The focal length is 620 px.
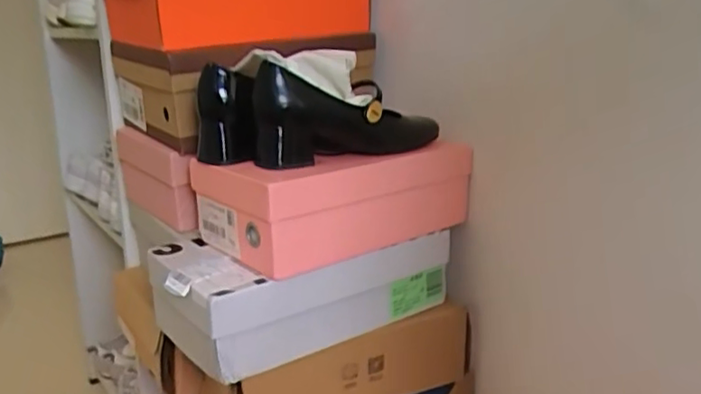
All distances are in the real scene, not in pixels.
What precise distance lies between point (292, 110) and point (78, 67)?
0.79 meters

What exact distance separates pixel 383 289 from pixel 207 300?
0.22 meters

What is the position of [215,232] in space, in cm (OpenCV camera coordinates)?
(-15.3, 4.0, 69.3)

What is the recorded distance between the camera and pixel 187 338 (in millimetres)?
644

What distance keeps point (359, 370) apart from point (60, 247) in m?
1.85

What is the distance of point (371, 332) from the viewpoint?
0.71m

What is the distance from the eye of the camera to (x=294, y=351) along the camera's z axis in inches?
25.33

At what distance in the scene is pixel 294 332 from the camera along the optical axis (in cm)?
63.7

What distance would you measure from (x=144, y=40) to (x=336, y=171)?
33.5 centimetres

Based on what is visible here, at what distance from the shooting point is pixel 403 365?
2.463ft

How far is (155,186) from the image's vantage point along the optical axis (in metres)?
0.80

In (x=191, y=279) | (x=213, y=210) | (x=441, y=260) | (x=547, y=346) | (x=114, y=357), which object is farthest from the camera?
(x=114, y=357)

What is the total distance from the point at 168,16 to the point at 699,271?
762mm

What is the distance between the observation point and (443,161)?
73.8 cm

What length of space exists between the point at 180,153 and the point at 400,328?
339 millimetres

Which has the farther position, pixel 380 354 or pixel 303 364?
pixel 380 354

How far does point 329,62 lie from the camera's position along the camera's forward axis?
737 mm

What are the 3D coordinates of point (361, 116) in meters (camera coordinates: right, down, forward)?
(0.012, -0.088, 0.677)

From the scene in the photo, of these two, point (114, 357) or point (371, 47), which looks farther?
point (114, 357)

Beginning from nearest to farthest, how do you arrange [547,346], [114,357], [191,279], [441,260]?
[191,279]
[441,260]
[547,346]
[114,357]

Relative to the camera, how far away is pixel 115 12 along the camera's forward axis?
83.7 cm

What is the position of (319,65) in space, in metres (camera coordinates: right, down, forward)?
(-0.037, -0.154, 0.725)

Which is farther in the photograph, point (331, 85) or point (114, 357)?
point (114, 357)
